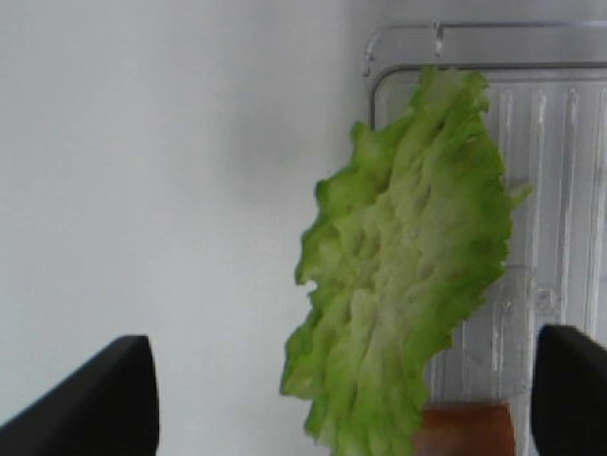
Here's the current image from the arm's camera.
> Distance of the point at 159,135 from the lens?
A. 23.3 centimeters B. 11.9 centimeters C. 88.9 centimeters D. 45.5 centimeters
A. 23.3 centimeters
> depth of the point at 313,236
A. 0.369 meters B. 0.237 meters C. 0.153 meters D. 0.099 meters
C. 0.153 meters
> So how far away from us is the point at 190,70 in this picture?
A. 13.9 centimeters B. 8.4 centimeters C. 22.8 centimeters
C. 22.8 centimeters
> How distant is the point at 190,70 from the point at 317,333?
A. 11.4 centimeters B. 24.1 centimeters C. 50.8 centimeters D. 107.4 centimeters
A. 11.4 centimeters
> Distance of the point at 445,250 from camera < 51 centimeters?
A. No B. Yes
B. Yes
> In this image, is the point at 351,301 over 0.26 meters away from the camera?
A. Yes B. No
B. No
